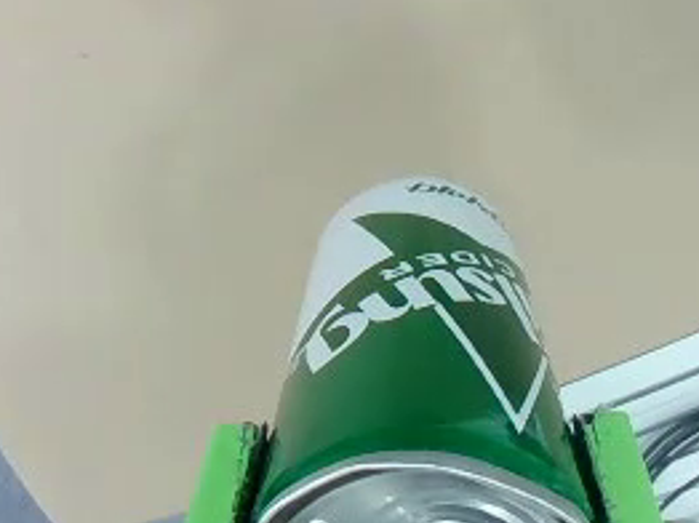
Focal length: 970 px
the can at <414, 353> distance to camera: 13.8 centimetres
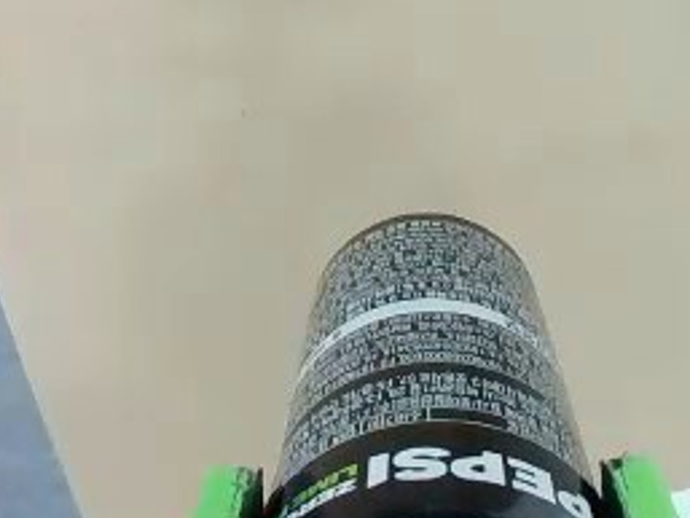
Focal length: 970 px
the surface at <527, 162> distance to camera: 46.7 centimetres
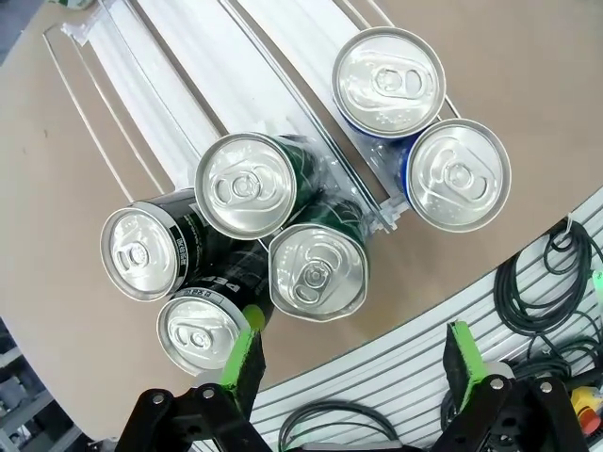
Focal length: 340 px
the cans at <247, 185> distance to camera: 15.7 centimetres
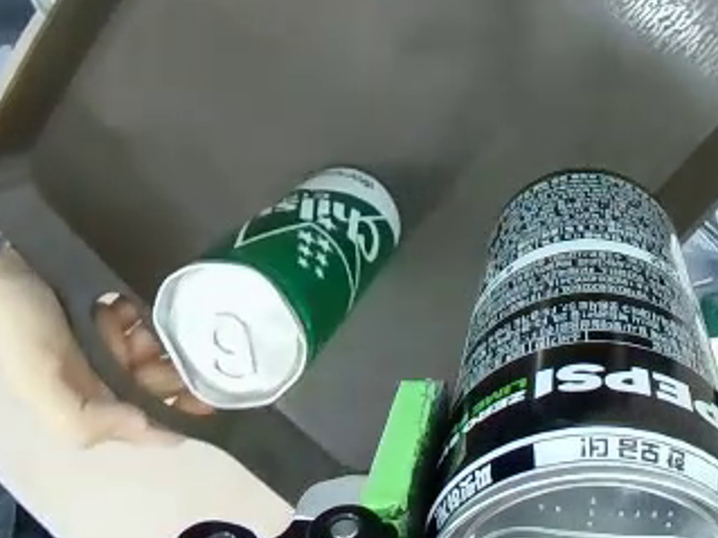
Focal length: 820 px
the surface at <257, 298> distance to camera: 25.5 centimetres
